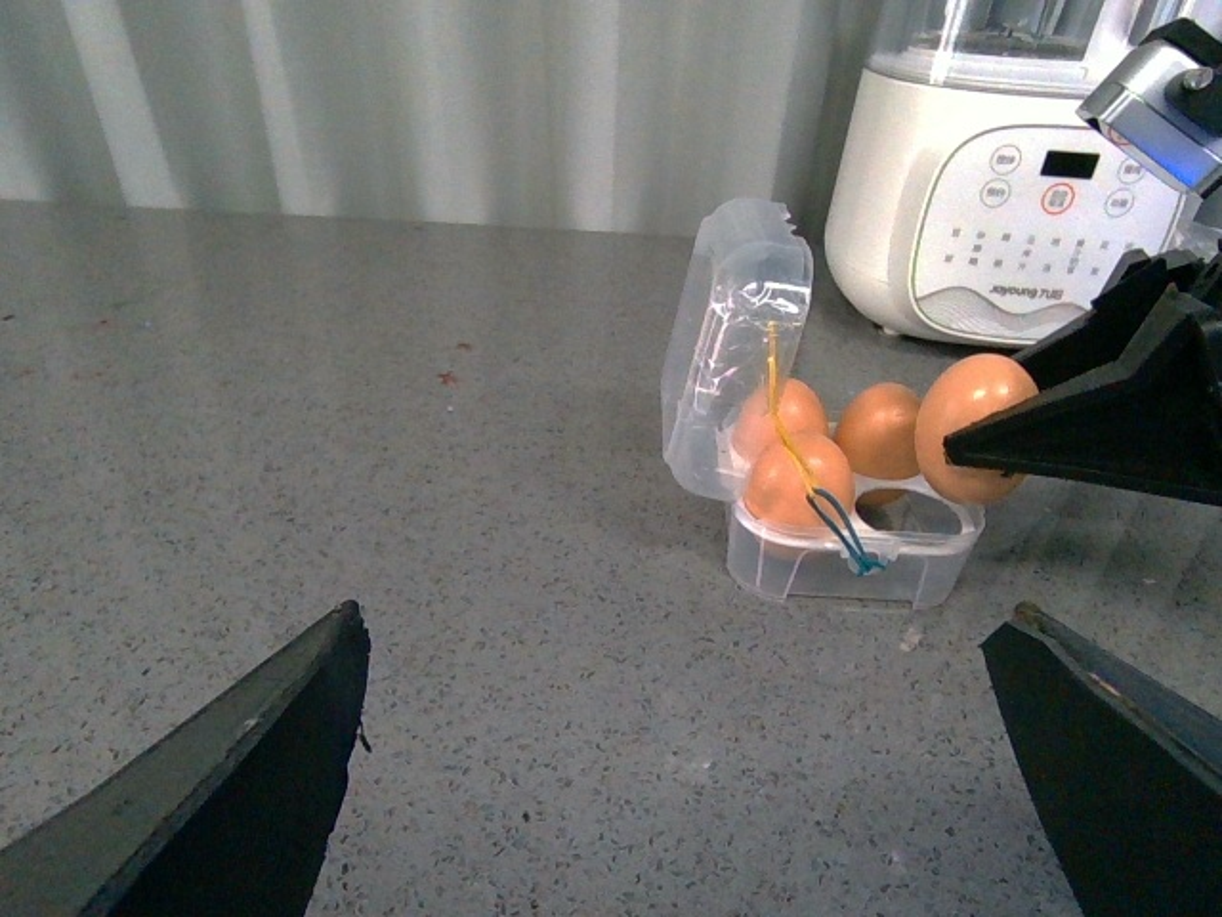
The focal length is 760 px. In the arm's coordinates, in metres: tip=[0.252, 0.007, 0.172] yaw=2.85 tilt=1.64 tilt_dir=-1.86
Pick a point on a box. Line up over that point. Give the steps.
Box: pixel (841, 558)
Spot straight below the gripper: below the image
Gap right in the image ≈ 0.083 m
Gap up in the image ≈ 0.167 m
Image right, in the arm's axes = (cos(yaw), sin(yaw)) = (cos(2.85), sin(2.85)) = (-0.958, 0.287)
Image up, in the arm's axes = (-sin(yaw), cos(yaw)) = (-0.287, -0.958)
Move = gap right × image right + gap up × image up = 0.083 × (-0.958, 0.287) + 0.167 × (-0.287, -0.958) = (-0.127, -0.136) m
Target = tip + move = (0.252, 0.007) + (-0.127, -0.136) = (0.125, -0.129) m
Distance to move = √((-0.127)² + (-0.136)²) = 0.186 m
Lined up before moving (within 0.02 m)? 0.186 ≥ 0.02, so no
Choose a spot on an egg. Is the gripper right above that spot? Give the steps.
Egg: pixel (967, 392)
Spot straight below the gripper: below the image
Gap right in the image ≈ 0.116 m
Gap up in the image ≈ 0.166 m
Image right, in the arm's axes = (cos(yaw), sin(yaw)) = (cos(2.85), sin(2.85)) = (-0.958, 0.287)
Image up, in the arm's axes = (-sin(yaw), cos(yaw)) = (-0.287, -0.958)
Move = gap right × image right + gap up × image up = 0.116 × (-0.958, 0.287) + 0.166 × (-0.287, -0.958) = (-0.159, -0.126) m
Target = tip + move = (0.252, 0.007) + (-0.159, -0.126) = (0.093, -0.119) m
Distance to move = √((-0.159)² + (-0.126)²) = 0.203 m
Lined up (within 0.02 m)? 0.203 ≥ 0.02, so no
